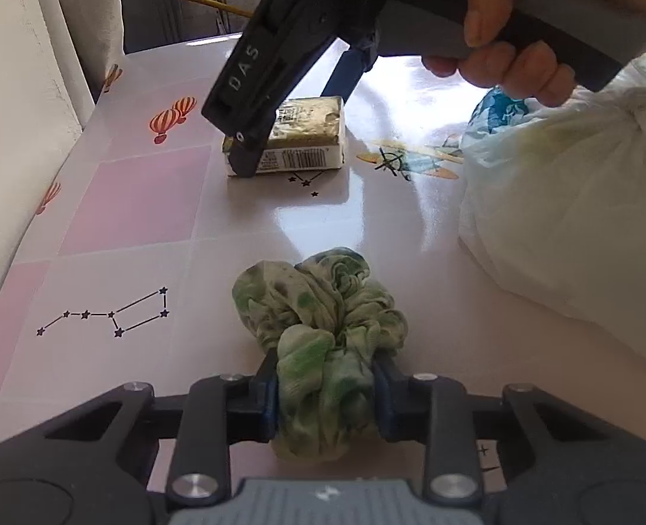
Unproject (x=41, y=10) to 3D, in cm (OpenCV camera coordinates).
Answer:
(-22.6, -20.0, 25.4)

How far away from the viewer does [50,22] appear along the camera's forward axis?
0.881ft

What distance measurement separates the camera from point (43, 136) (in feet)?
0.924

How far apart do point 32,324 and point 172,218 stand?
0.104m

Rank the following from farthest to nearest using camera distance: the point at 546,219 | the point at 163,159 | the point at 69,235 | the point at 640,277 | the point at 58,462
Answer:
the point at 163,159
the point at 69,235
the point at 546,219
the point at 640,277
the point at 58,462

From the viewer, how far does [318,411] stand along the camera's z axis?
0.393ft

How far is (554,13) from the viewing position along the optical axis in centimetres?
12.4

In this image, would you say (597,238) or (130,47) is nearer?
(597,238)

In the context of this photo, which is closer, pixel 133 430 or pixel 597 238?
pixel 133 430

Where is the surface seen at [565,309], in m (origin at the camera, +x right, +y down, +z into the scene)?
(0.102, 0.020, 0.164)

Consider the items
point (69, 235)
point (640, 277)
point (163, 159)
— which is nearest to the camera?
point (640, 277)

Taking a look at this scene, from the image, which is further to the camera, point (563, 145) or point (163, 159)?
point (163, 159)

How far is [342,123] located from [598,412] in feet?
0.701

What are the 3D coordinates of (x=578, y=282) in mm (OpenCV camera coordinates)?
(100, 8, 152)

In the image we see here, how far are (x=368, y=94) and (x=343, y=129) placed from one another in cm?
7.7

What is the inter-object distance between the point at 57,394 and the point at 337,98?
0.772 ft

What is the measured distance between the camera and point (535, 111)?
0.648 ft

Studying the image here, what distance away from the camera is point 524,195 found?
17.4 centimetres

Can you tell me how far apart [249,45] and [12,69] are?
20.3 cm

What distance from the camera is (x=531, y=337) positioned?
0.175m

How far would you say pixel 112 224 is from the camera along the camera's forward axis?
0.816 feet

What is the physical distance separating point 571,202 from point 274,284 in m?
0.121

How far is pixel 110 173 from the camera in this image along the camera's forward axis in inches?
11.29
